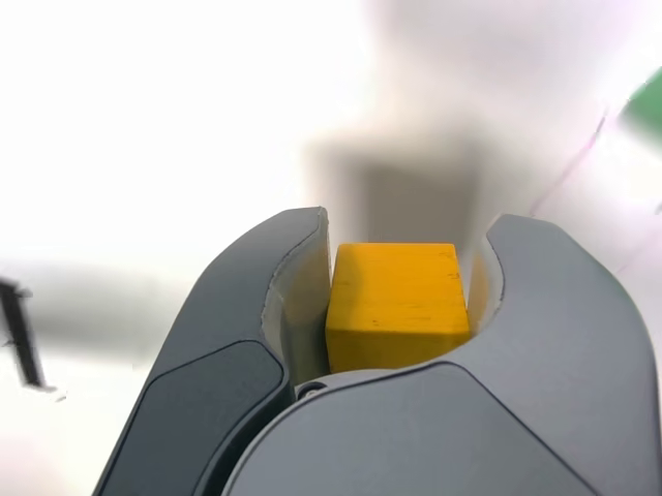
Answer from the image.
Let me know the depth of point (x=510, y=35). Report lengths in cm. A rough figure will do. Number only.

16

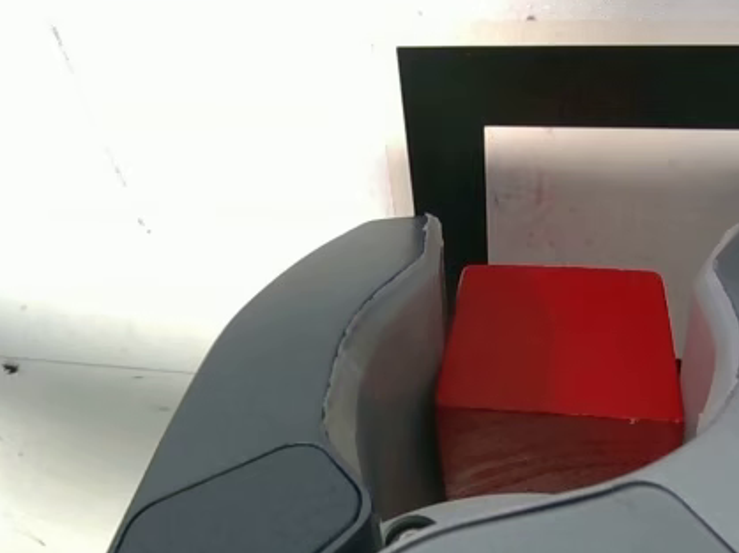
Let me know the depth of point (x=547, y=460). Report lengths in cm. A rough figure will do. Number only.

11

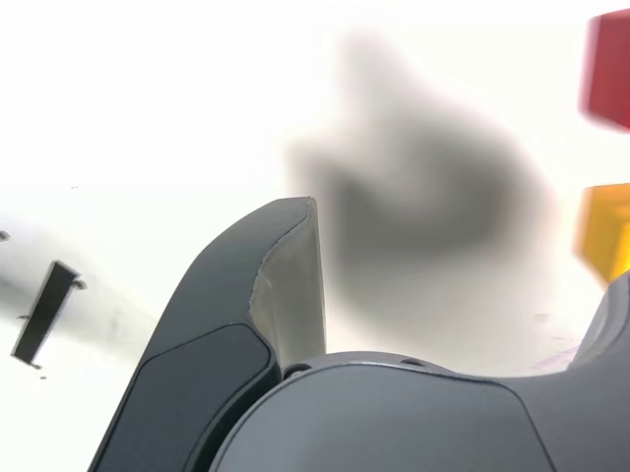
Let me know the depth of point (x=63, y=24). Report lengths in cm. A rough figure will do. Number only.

20

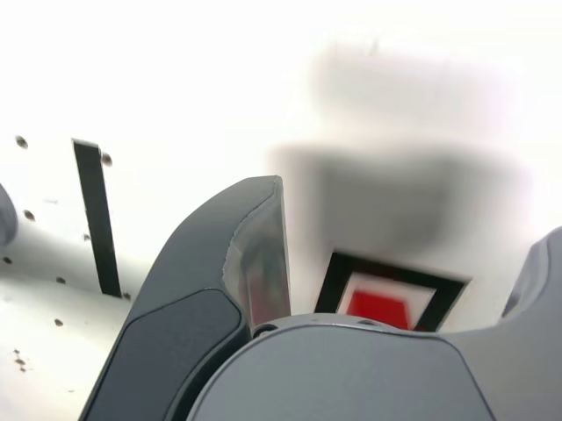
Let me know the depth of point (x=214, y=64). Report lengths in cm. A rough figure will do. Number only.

19

